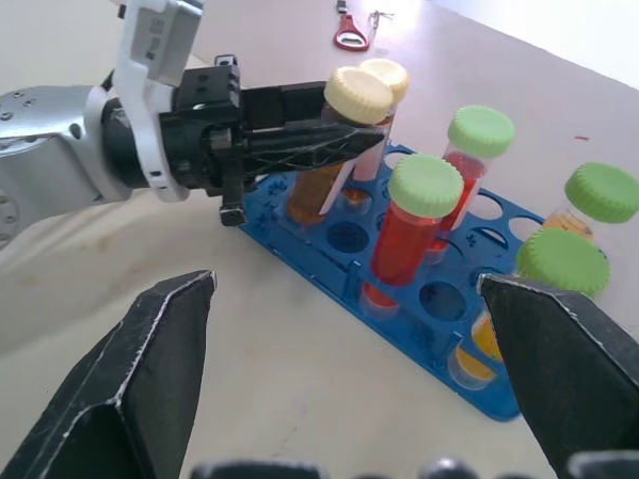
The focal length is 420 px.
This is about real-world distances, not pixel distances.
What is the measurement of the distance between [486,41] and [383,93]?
44.8 cm

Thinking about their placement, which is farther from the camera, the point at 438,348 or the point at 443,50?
the point at 443,50

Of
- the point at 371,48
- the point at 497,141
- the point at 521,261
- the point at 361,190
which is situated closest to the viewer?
the point at 521,261

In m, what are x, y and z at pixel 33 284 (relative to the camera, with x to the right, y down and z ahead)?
(-0.182, 0.029, 0.264)

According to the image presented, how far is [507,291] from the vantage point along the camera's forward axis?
0.297 feet

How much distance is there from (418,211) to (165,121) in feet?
0.432

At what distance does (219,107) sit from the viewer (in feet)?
0.679

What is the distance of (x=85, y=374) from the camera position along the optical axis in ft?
0.198

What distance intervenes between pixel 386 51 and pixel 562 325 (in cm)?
52.1

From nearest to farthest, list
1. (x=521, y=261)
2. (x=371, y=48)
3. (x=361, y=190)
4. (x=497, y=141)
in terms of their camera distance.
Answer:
(x=521, y=261) < (x=497, y=141) < (x=361, y=190) < (x=371, y=48)

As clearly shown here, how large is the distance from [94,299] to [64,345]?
1.28 inches

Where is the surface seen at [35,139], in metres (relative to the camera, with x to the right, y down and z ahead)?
(-0.136, -0.048, 0.199)

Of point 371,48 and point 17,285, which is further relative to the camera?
point 371,48

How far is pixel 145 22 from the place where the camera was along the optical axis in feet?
0.556

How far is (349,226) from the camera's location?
27.5cm

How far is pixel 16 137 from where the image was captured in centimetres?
19.7

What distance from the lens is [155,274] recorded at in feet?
0.917

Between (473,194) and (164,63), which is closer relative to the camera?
(164,63)

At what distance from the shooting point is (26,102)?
21.2 cm

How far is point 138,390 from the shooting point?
6.0 centimetres

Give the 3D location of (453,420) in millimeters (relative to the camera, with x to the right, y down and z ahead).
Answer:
(77, 104, 240)

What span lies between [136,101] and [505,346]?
18.3 cm

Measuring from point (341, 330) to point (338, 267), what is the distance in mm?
42
